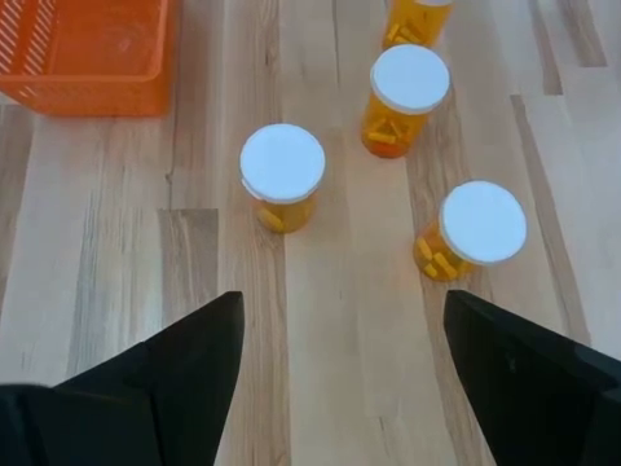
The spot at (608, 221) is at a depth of 29 centimetres.
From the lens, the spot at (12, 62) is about 27 centimetres away.
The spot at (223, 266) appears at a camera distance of 27 centimetres.
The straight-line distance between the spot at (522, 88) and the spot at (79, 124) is 33 centimetres.
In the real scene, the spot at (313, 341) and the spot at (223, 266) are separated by 7 centimetres, point to point.
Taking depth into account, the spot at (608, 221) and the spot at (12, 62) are 42 centimetres apart.
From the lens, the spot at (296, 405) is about 25 centimetres away.
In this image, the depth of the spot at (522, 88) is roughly 33 centimetres.
